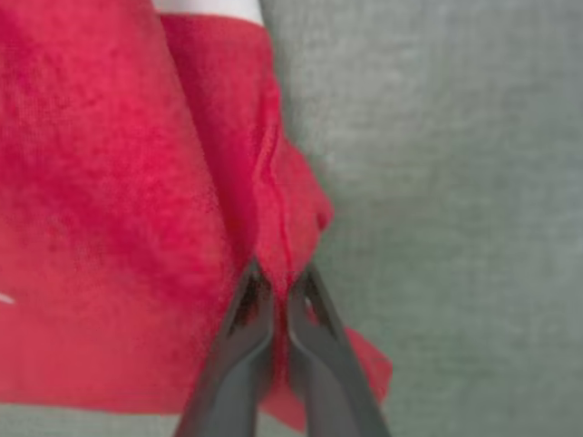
**The surface at (573, 341) is how far from the surface at (122, 35) in millimetres?**
138 mm.

**need distance the surface at (414, 279) to the surface at (452, 236)
Use millimetres.**
15 mm.

**Depth of the surface at (414, 279) from the viewer in millimetres?**
118 mm.

**please estimate depth for the surface at (515, 137)
Use millimetres.**
110 mm.

**Not the pixel distance, the real one: how far is the surface at (515, 137) from the surface at (547, 405) in millimetres?**
73 mm.

**So how far away from us is the surface at (573, 341) in this picture in millimetres?**
115 mm.

**What's the range from the camera to the surface at (333, 5) in millimetres?**
110 mm.

